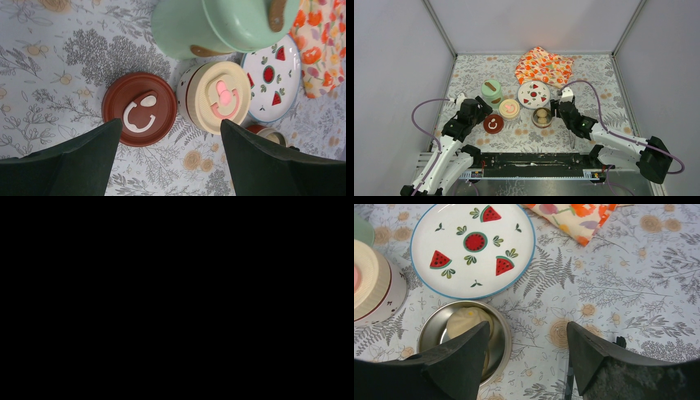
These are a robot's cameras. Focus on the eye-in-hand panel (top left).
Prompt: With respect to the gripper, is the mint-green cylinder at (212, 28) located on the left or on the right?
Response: I'm going with right.

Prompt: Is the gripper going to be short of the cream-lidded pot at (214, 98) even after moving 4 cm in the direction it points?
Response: Yes

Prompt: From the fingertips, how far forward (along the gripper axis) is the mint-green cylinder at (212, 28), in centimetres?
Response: About 7.0 cm.

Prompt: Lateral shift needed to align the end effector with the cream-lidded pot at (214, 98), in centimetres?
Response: 6.2 cm right to line up with the cream-lidded pot at (214, 98).

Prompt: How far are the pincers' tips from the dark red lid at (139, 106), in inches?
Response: It's 4.7 in.

